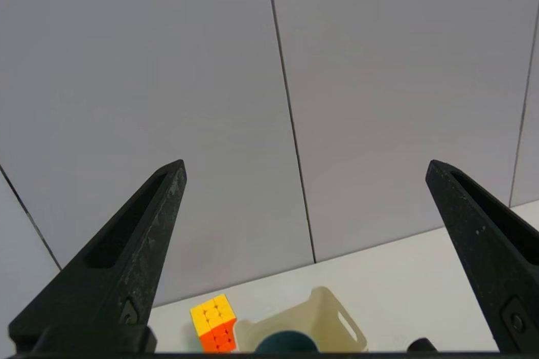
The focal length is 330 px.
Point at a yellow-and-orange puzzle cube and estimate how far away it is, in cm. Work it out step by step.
Position in the image: (213, 324)
Opposite edges: (197, 333), (236, 319)
Apparent span = √((236 − 197)² + (333 − 319)²) = 41 px
Actual span ≈ 5.5 cm
Distance from the camera = focal length × actual span / apparent span = 330 × 5.5 / 41 = 44.3 cm
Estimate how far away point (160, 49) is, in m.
0.412
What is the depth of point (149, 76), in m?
0.423
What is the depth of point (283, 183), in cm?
52.9
